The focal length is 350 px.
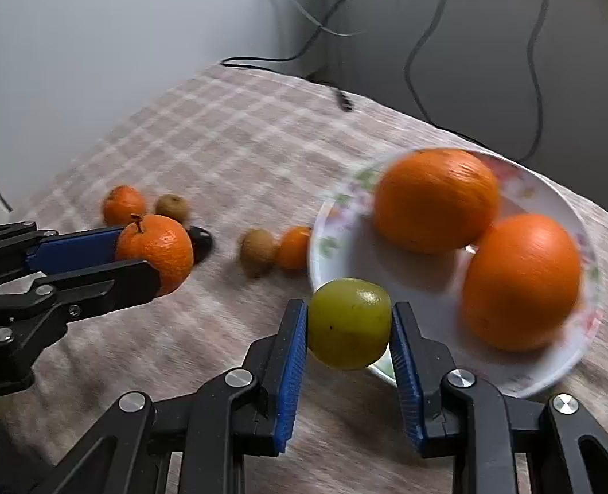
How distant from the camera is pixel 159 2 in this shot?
0.347m

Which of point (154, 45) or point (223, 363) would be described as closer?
point (223, 363)

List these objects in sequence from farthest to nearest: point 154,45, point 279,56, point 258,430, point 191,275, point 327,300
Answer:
point 279,56
point 154,45
point 191,275
point 327,300
point 258,430

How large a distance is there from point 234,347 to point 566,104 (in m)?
0.534

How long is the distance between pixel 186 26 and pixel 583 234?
50.7cm

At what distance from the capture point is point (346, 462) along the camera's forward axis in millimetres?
153

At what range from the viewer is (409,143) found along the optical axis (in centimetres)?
29.3

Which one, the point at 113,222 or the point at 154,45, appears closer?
the point at 113,222

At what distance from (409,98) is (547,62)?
0.882ft

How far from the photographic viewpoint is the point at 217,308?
21.8cm

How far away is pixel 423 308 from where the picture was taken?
0.196 m

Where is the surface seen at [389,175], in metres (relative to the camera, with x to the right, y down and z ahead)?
(0.046, -0.039, 0.185)

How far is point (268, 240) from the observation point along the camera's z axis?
8.79 inches

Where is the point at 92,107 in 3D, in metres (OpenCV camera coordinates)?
(-0.272, -0.167, 0.362)

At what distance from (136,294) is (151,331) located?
94mm

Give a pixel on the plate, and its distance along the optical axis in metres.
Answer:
(587,319), 0.146 metres

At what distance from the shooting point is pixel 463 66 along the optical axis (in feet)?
1.532

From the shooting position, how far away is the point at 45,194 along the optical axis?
318 mm

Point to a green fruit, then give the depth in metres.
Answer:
[350,331], 0.112 metres
